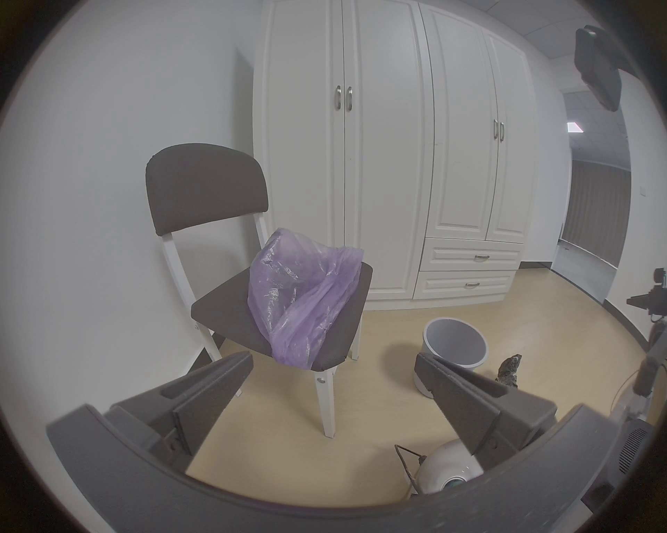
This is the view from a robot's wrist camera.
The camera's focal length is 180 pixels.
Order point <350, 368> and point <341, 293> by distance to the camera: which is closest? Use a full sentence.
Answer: Of point <350, 368> and point <341, 293>, the shallower in depth is point <341, 293>.
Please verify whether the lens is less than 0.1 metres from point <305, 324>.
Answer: No
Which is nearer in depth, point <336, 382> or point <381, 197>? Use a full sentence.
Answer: Comparing point <336, 382> and point <381, 197>, the smaller distance from the camera belongs to point <336, 382>.
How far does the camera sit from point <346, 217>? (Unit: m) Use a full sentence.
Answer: From where the picture was taken, point <346, 217> is about 0.790 metres away.
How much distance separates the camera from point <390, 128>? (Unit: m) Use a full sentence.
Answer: The z-distance from the camera to point <390, 128> is 0.620 metres.
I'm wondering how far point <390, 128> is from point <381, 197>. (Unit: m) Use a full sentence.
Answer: The direct distance between point <381, 197> and point <390, 128> works out to 0.304 metres.
